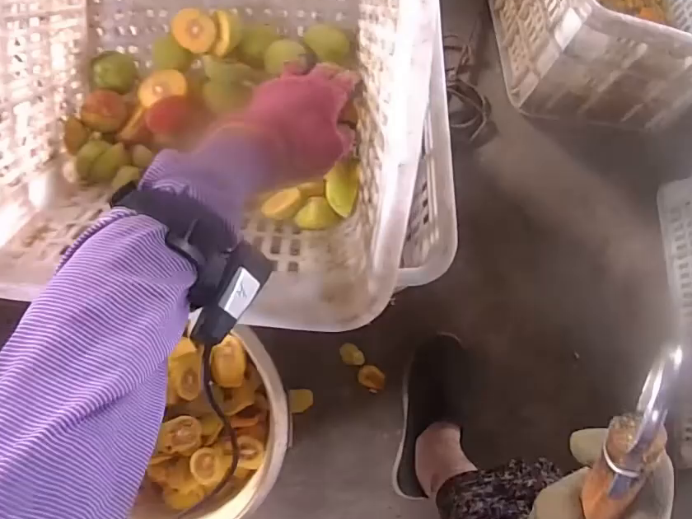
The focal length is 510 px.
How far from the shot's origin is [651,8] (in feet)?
2.28

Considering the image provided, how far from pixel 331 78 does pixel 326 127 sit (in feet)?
0.20

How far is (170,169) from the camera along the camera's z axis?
0.29 m

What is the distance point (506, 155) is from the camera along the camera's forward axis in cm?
79.2

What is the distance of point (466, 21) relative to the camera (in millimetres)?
817

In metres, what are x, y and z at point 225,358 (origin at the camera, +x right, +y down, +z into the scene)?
(-0.113, 0.095, 0.465)

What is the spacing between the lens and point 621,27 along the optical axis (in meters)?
0.53

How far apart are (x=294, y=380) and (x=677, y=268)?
658 mm

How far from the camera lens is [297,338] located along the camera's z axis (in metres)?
0.69

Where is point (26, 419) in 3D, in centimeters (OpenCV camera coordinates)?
(-12.7, 6.7, 16.7)

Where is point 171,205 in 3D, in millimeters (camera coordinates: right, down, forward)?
(-98, -31, 274)

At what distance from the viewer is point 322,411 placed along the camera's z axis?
69.9cm

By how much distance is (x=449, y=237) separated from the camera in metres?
0.44

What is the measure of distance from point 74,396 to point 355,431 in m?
0.56

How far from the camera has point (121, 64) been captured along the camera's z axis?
0.50 meters

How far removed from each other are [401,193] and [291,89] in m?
0.14
